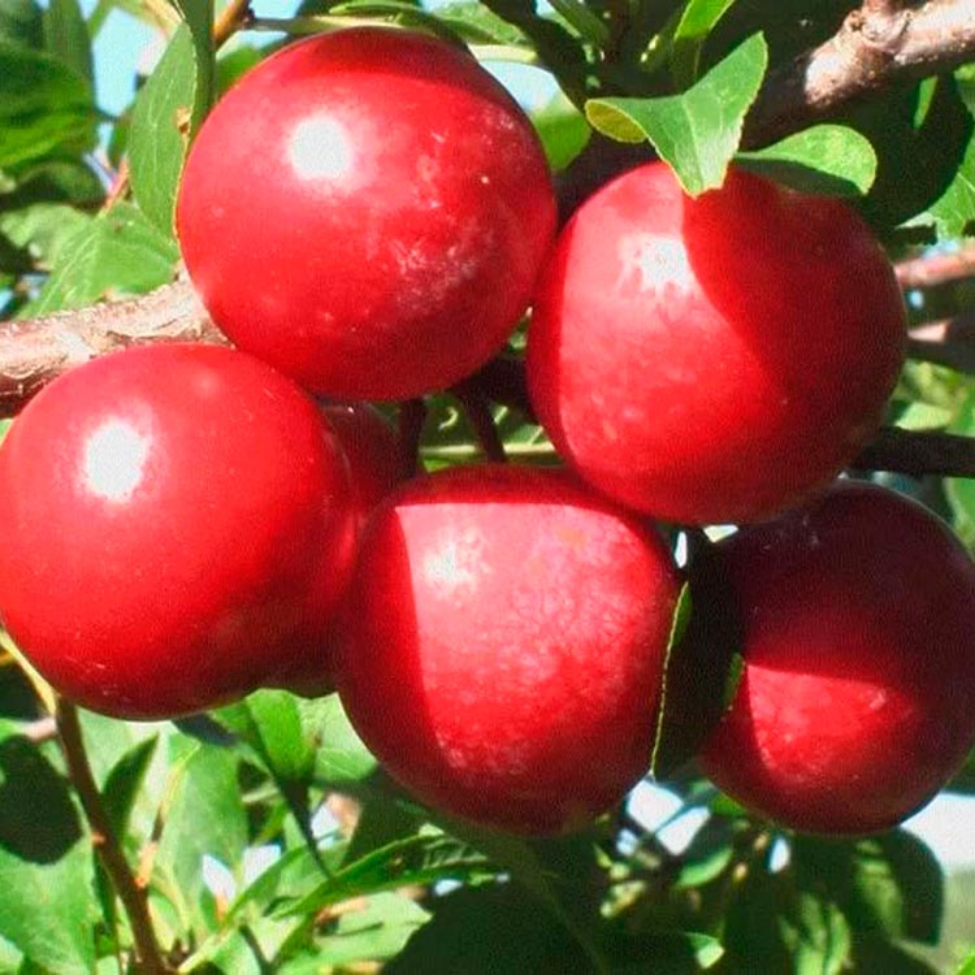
[INFO] the glossy red plum fruit at column 713, row 345 z distance from camera (cm): 31.4
[INFO] the green leaf at column 697, row 667 observed depth (cm): 33.5
[INFO] d(the point at column 488, row 226, the green leaf at column 697, row 667) (cm): 5.8
